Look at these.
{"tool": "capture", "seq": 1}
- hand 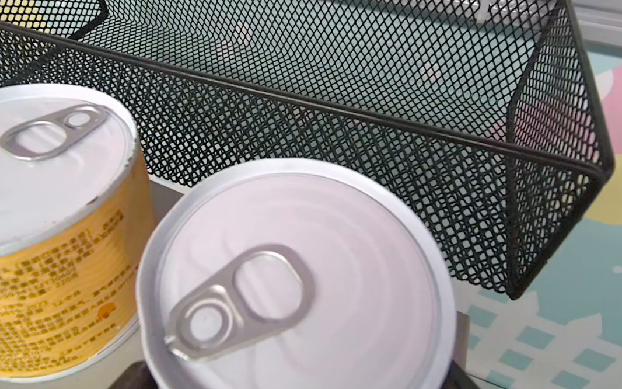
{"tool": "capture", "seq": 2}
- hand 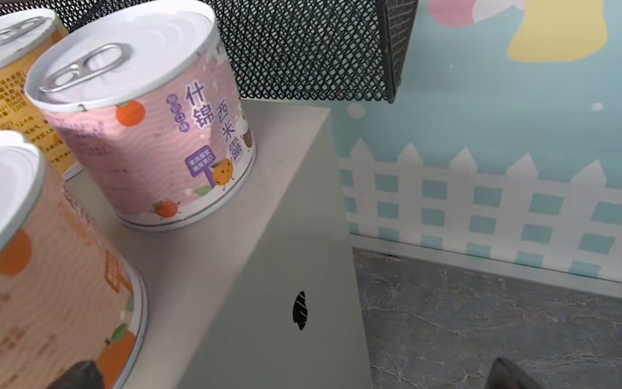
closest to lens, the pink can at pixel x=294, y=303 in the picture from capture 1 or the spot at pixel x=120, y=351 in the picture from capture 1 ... The pink can at pixel x=294, y=303 in the picture from capture 1.
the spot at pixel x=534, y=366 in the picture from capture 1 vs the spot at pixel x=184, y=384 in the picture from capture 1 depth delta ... 0.416 m.
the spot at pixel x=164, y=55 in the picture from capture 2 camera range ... 0.136 m.
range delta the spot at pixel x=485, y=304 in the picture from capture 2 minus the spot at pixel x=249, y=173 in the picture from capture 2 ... 0.312 m.
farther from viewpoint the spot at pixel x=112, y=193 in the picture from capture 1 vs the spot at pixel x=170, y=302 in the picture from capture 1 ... The spot at pixel x=112, y=193 in the picture from capture 1.
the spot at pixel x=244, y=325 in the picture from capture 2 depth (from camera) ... 0.154 m.
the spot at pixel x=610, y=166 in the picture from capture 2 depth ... 0.402 m.
